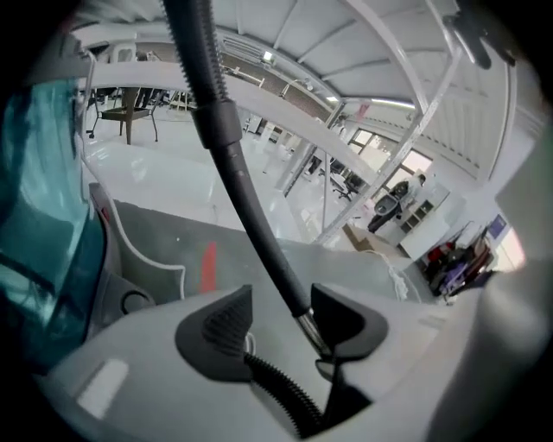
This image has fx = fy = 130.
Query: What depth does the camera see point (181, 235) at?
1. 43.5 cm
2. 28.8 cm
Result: 2.
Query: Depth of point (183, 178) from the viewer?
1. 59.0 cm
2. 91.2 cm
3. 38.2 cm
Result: 1.
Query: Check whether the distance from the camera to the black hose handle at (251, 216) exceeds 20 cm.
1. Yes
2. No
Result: 2.
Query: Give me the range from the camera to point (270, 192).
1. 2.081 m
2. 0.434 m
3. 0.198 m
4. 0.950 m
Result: 4.
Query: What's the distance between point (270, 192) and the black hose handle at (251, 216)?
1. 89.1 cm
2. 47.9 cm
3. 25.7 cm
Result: 1.
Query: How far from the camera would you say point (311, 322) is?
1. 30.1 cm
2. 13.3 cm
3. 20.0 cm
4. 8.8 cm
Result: 4.
